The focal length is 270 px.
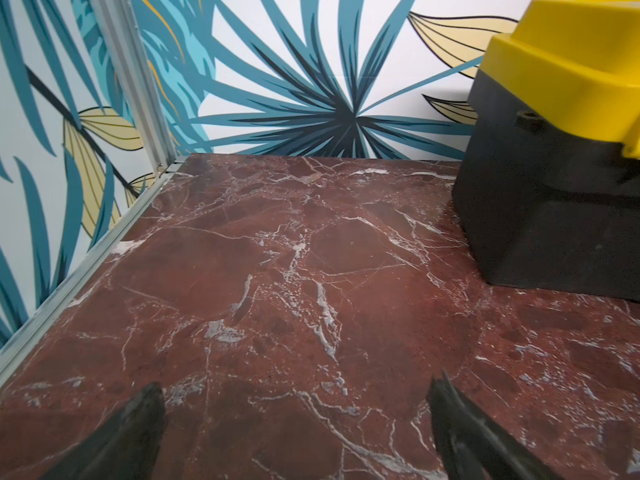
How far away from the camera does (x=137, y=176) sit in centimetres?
40.0

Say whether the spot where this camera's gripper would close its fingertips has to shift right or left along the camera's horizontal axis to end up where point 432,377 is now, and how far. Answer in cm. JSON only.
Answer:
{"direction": "right", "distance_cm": 8.6}

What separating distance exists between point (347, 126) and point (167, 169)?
0.924 feet

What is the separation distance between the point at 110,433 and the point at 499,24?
483 millimetres

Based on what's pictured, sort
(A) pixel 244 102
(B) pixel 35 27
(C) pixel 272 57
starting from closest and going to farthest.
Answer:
(B) pixel 35 27 < (C) pixel 272 57 < (A) pixel 244 102

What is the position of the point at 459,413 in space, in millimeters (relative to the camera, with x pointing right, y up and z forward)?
(40, -47, 81)

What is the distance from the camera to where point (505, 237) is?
0.23 metres

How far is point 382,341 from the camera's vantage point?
0.21m

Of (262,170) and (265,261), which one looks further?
(262,170)

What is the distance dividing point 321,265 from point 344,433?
0.432ft

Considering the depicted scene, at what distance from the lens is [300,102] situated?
1.299ft

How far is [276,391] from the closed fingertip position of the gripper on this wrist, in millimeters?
100

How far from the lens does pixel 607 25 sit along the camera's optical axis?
0.518 feet

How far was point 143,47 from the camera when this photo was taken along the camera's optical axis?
0.35 m

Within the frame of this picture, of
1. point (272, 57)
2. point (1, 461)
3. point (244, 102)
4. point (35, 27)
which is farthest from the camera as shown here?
point (244, 102)

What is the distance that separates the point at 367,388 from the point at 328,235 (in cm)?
14.8

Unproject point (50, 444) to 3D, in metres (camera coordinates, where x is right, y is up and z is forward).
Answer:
(-0.163, -0.116, 0.149)

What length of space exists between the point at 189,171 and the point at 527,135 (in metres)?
0.38

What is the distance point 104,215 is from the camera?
343 millimetres

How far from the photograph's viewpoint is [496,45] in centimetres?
24.2

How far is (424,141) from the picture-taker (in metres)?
0.43

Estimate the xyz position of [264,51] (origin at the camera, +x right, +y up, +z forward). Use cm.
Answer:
(-7.7, 24.1, 35.8)

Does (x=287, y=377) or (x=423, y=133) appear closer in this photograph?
(x=287, y=377)

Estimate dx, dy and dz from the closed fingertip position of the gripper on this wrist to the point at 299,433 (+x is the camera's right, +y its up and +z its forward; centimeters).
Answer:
(-0.5, -6.1, 7.0)

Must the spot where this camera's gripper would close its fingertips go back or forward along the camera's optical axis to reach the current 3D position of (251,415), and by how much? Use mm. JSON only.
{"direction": "forward", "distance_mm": 75}

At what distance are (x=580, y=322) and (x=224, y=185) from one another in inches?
15.08

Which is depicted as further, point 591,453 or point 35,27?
point 35,27
